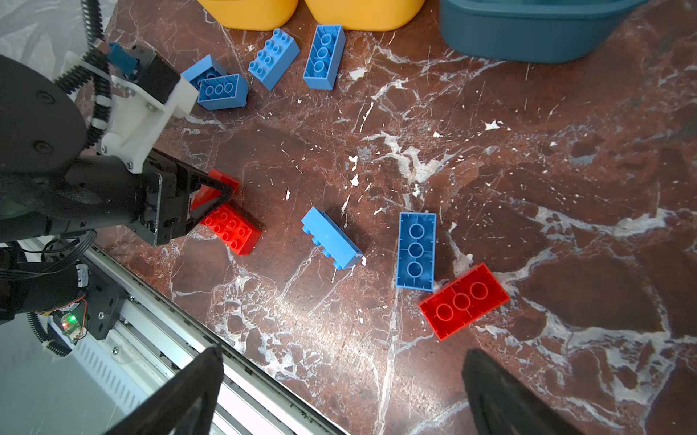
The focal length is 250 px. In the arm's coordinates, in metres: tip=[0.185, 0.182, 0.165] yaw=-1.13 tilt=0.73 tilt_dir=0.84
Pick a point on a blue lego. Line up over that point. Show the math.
Blue lego: pixel (330, 237)
Where the gripper would land: (389, 305)
Error right in the picture ≈ -0.049 m
Error up in the picture ≈ 0.060 m
Picture right, in the arm's axes = (cos(yaw), sin(yaw)) = (cos(-1.13), sin(-1.13)) = (0.427, -0.904)
Picture up, in the arm's axes = (-sin(yaw), cos(yaw)) = (0.904, 0.427)
Move = error right * picture right + error up * picture up = -0.049 * (0.427, -0.904) + 0.060 * (0.904, 0.427) = (0.033, 0.070) m
Goal = tip + move = (0.185, 0.182) + (0.033, 0.070) = (0.218, 0.252) m
Length of the move = sqrt(0.033^2 + 0.070^2) = 0.077 m
Lined up before the move (within 0.02 m)? 0.077 >= 0.02, so no
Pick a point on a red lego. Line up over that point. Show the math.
Red lego: pixel (475, 293)
Where the gripper would land: (389, 305)
Error right in the picture ≈ 0.074 m
Error up in the picture ≈ 0.013 m
Picture right, in the arm's axes = (cos(yaw), sin(yaw)) = (cos(-1.13), sin(-1.13)) = (0.427, -0.904)
Picture up, in the arm's axes = (-sin(yaw), cos(yaw)) = (0.904, 0.427)
Move = error right * picture right + error up * picture up = 0.074 * (0.427, -0.904) + 0.013 * (0.904, 0.427) = (0.043, -0.061) m
Goal = tip + move = (0.185, 0.182) + (0.043, -0.061) = (0.228, 0.121) m
Length of the move = sqrt(0.043^2 + (-0.061)^2) = 0.075 m
Lined up before the move (within 0.02 m)? 0.075 >= 0.02, so no
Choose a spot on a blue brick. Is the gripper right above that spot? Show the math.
Blue brick: pixel (330, 40)
Where the gripper would land: (389, 305)
Error right in the picture ≈ -0.051 m
Error up in the picture ≈ 0.276 m
Picture right, in the arm's axes = (cos(yaw), sin(yaw)) = (cos(-1.13), sin(-1.13)) = (0.427, -0.904)
Picture up, in the arm's axes = (-sin(yaw), cos(yaw)) = (0.904, 0.427)
Move = error right * picture right + error up * picture up = -0.051 * (0.427, -0.904) + 0.276 * (0.904, 0.427) = (0.228, 0.164) m
Goal = tip + move = (0.185, 0.182) + (0.228, 0.164) = (0.413, 0.346) m
Length of the move = sqrt(0.228^2 + 0.164^2) = 0.281 m
Lined up (within 0.02 m)? 0.281 >= 0.02, so no
